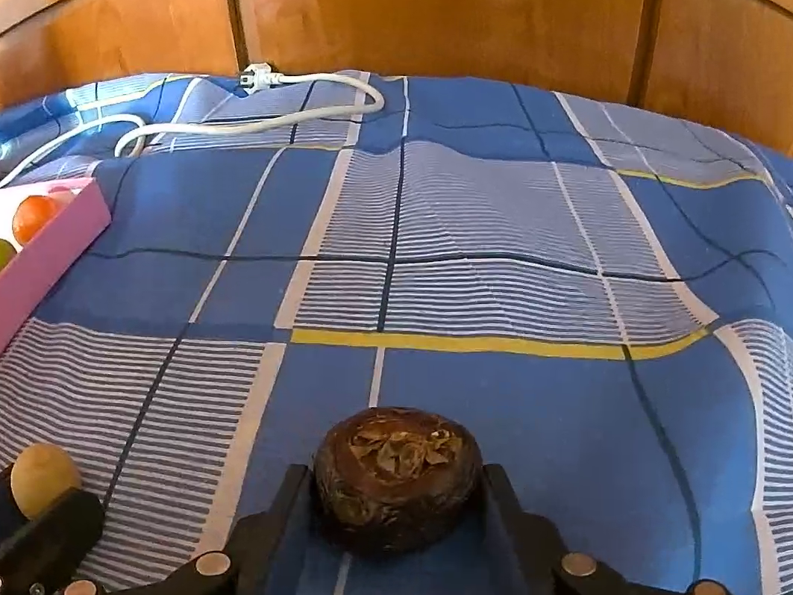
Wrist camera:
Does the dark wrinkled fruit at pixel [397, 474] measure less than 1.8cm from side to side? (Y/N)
N.

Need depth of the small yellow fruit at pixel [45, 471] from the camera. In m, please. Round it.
0.11m, roughly.

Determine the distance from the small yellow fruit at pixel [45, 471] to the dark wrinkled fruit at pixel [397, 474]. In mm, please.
109mm

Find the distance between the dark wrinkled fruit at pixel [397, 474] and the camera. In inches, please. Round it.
Looks like 4in.

